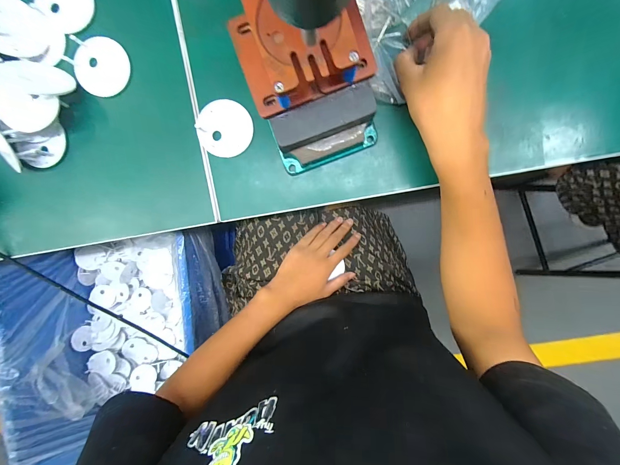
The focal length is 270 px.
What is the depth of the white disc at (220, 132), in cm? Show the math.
Opposite edges: (195, 127), (254, 127)
Physical size ≈ 6.8 cm
Size in the image = 254 - 195 = 59 px
Distance from the camera = focal length * physical size / size in the image = 270 * 6.8 / 59 = 31.1 cm
